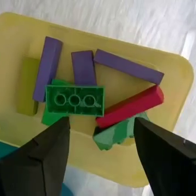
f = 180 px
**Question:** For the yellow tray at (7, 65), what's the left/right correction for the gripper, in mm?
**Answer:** Left 104 millimetres

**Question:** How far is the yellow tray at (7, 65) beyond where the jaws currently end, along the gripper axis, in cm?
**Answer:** ~12.1 centimetres

